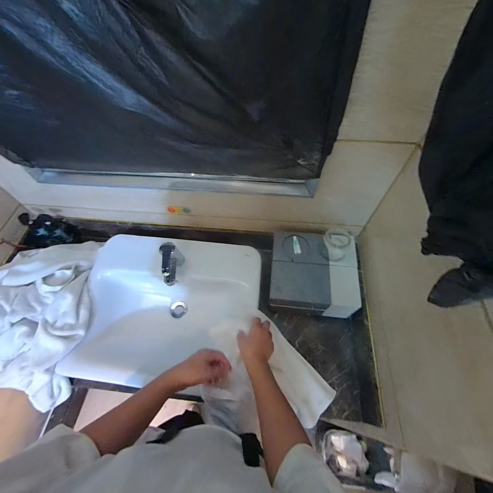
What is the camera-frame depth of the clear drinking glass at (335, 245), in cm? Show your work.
Edges: (336, 228), (336, 261)
True size across the view ≈ 10.2 cm
Apparent size = 261 − 228 = 33 px
Focal length ≈ 250 px
Depth = focal length × true size ÷ apparent size = 250 × 10.2 ÷ 33 = 77.3 cm
